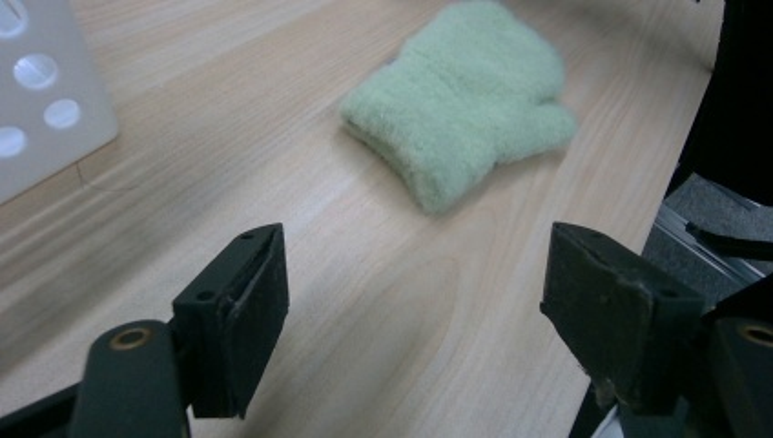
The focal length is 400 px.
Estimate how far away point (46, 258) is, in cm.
10.9
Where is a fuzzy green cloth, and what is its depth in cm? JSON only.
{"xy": [454, 112], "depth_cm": 15.2}
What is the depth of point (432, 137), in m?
0.141
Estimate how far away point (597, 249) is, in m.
0.079
